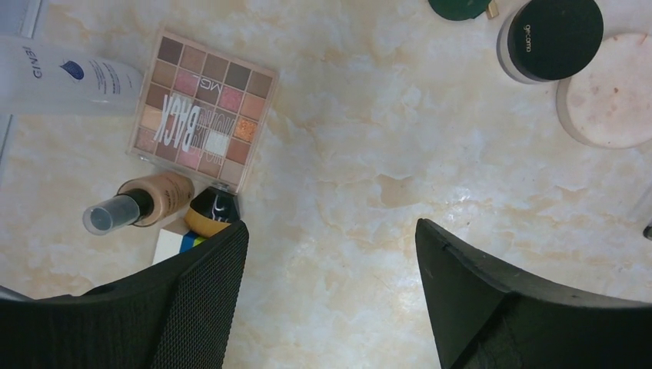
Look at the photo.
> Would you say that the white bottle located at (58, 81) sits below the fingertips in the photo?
No.
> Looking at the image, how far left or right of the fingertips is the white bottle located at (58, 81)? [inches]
The lateral offset of the white bottle located at (58, 81) from the gripper fingertips is 6.2 inches left.
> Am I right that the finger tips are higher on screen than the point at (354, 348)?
Yes.
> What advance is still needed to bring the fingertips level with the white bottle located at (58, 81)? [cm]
In the pointing direction, the distance still to close between the jaws and the white bottle located at (58, 81) is 8.5 centimeters.
